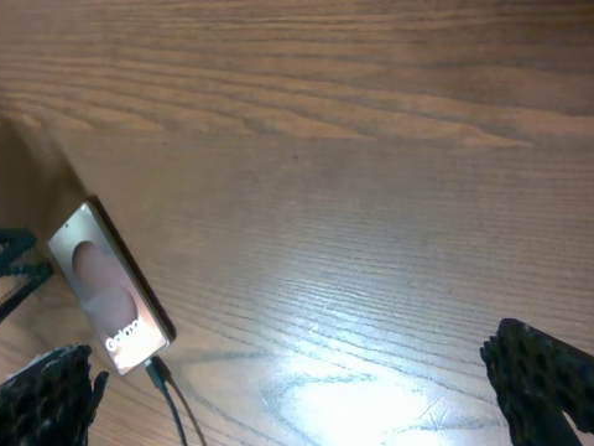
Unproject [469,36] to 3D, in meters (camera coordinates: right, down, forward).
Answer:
(0.116, -0.126, 0.275)

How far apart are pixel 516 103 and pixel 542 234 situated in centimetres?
8.7

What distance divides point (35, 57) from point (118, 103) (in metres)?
0.127

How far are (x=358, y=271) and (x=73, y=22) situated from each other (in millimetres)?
368

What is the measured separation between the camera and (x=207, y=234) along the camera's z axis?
0.350 metres

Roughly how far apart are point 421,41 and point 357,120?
69 millimetres

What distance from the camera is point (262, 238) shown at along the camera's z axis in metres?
0.333

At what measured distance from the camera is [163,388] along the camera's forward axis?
37.1 centimetres

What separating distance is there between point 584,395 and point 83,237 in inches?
16.18

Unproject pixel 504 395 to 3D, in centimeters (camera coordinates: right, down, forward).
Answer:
(4.6, 3.9, 9.2)

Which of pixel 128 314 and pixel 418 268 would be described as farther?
pixel 128 314

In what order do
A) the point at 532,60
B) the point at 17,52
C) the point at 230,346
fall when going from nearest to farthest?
the point at 532,60
the point at 230,346
the point at 17,52

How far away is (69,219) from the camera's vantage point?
390mm

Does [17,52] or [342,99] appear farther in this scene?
[17,52]

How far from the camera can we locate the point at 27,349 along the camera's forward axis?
0.437 m

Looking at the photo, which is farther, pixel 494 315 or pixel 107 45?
pixel 107 45

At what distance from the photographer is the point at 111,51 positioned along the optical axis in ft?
1.223

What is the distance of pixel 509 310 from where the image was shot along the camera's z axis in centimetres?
27.8

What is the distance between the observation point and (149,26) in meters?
0.357

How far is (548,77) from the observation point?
26.2 centimetres

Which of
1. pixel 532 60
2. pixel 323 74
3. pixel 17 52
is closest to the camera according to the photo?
pixel 532 60

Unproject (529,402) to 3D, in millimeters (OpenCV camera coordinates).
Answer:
(47, 36, 84)

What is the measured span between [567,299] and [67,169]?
44.5 centimetres
